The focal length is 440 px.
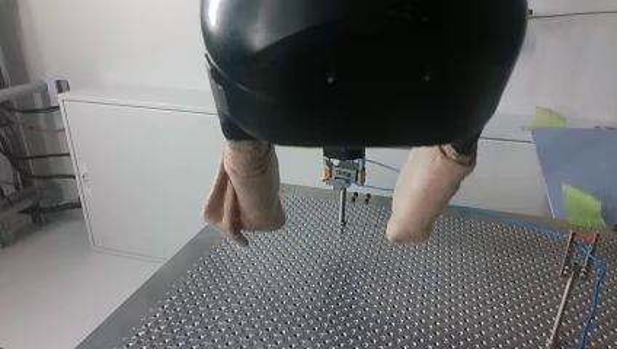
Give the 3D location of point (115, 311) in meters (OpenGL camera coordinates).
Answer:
(-0.283, -0.177, -0.635)

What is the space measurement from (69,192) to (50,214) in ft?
0.653

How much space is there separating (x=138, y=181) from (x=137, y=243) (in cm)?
30.4

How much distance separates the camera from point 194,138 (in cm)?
156.6

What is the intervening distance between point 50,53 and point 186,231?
98.3 cm

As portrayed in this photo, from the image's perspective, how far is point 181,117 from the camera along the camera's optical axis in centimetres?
154.7

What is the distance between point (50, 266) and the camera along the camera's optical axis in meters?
1.873

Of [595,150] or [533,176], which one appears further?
[533,176]

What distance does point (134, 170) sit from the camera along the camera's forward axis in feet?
5.602

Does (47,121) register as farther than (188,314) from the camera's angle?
Yes

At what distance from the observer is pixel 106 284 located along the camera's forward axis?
5.807 ft

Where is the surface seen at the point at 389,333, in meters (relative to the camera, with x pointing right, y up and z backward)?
(0.103, -0.198, -0.603)

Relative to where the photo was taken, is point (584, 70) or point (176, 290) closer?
point (176, 290)

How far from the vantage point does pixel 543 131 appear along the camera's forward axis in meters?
1.284

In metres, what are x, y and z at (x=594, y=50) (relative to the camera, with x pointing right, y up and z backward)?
(0.825, 0.406, -1.300)

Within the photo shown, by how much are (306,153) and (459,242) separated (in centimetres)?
73.4

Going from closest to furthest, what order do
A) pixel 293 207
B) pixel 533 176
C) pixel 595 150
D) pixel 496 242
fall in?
pixel 496 242
pixel 293 207
pixel 595 150
pixel 533 176

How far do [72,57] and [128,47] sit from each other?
0.300 meters

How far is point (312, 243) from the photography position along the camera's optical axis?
811 mm

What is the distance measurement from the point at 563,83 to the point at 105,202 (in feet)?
5.680

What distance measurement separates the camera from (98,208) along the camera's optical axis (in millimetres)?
1854

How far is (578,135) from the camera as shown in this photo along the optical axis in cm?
125.8

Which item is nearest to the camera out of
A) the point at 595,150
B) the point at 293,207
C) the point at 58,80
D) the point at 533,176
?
the point at 293,207
